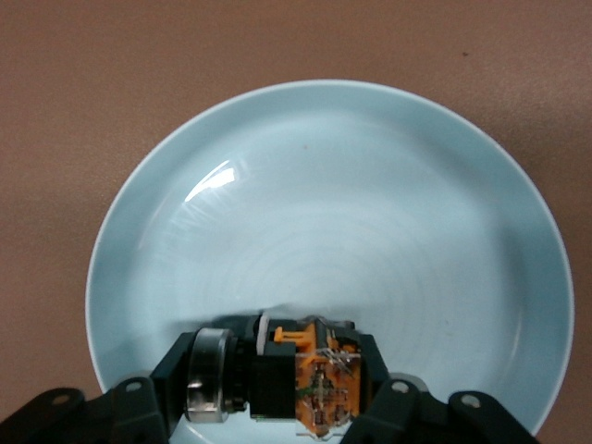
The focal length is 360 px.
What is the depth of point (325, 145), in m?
0.14
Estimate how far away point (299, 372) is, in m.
0.13
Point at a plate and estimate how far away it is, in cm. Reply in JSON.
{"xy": [334, 199], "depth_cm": 14.4}
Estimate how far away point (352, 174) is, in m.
0.14
